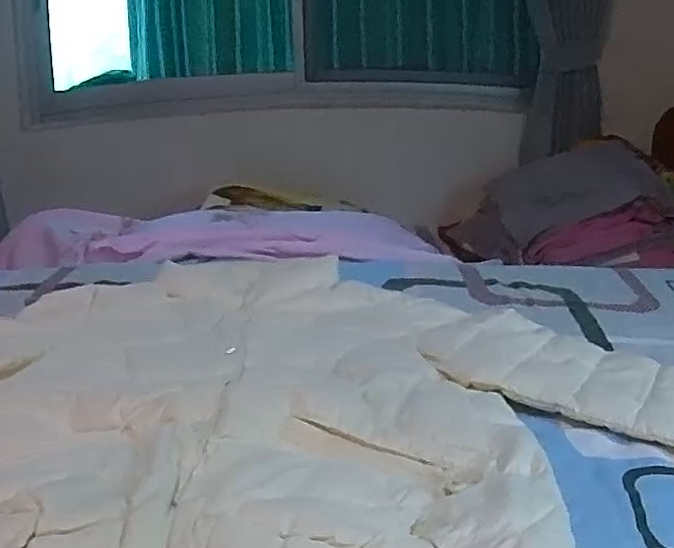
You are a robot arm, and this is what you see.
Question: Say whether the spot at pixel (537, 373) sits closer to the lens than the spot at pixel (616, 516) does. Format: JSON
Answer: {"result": false}

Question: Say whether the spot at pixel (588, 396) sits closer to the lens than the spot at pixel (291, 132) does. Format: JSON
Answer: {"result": true}

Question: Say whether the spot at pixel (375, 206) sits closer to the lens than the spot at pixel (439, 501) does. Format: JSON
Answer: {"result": false}

